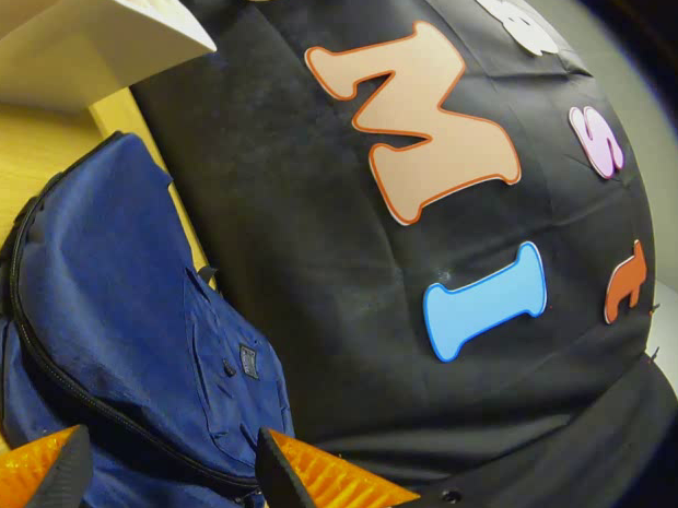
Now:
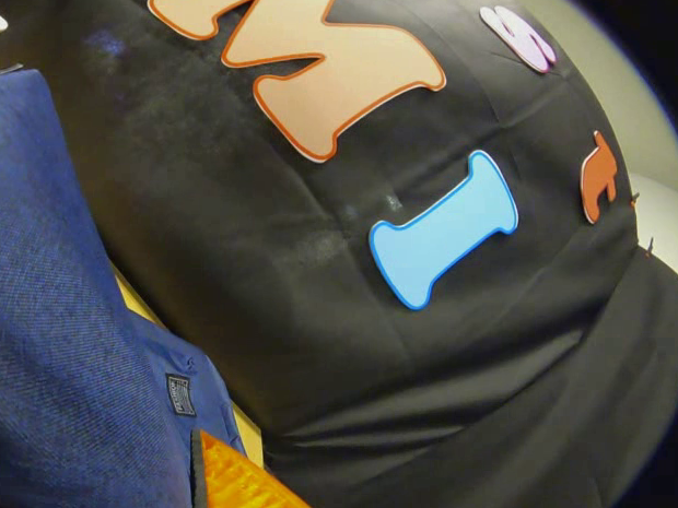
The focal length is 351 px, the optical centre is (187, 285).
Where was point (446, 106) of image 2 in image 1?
[515, 199]
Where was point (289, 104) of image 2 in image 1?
[393, 172]
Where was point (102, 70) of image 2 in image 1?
[250, 100]
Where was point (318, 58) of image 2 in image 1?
[426, 139]
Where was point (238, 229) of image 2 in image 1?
[326, 263]
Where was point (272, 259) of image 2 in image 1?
[344, 293]
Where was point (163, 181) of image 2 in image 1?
[278, 209]
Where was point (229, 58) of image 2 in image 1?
[357, 122]
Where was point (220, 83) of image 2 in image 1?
[344, 140]
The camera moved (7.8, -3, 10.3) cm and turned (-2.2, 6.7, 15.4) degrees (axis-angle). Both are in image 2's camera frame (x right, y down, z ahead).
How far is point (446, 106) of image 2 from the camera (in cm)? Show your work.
In image 1: (515, 199)
Lens distortion: too large to triangulate
Depth ≈ 37.0 cm
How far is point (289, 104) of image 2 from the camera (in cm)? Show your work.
In image 1: (393, 172)
Lens distortion: too large to triangulate
Depth ≈ 41.9 cm
